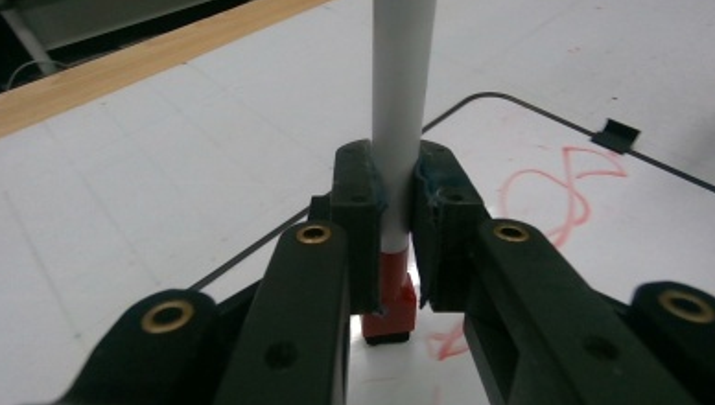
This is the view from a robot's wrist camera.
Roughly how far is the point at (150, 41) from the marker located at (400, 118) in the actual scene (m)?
0.349

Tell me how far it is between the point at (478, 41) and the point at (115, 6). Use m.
1.450

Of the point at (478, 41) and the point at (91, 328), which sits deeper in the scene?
point at (478, 41)

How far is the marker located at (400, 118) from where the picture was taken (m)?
0.070

